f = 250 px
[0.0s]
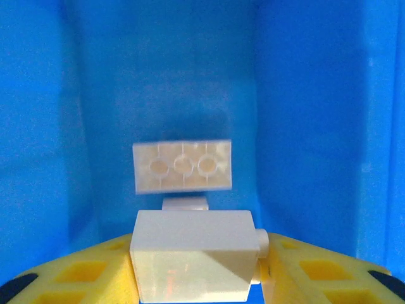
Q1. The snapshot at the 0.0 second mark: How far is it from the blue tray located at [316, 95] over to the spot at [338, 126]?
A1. Approximately 2.1 cm

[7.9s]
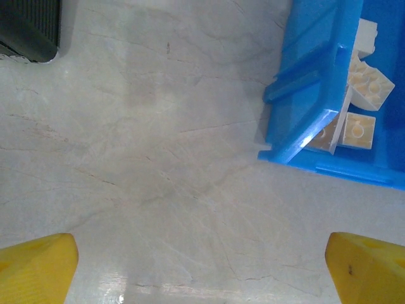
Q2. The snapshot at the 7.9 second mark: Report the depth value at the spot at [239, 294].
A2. Approximately 25.2 cm

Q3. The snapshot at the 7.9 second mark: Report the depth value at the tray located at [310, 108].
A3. Approximately 16.3 cm

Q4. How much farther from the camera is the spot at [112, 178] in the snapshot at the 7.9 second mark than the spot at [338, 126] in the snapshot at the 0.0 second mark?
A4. 13.8 cm

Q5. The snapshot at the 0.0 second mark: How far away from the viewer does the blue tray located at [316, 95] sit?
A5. Approximately 10.9 cm

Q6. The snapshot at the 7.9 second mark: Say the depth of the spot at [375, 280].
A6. Approximately 6.9 cm

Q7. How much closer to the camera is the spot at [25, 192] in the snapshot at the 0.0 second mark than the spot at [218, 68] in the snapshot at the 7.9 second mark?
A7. 13.1 cm

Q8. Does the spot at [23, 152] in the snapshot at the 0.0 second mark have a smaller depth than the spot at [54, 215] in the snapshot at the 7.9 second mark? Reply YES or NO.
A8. YES

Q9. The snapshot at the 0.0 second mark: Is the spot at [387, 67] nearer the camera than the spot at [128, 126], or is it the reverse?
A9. The spot at [387, 67]

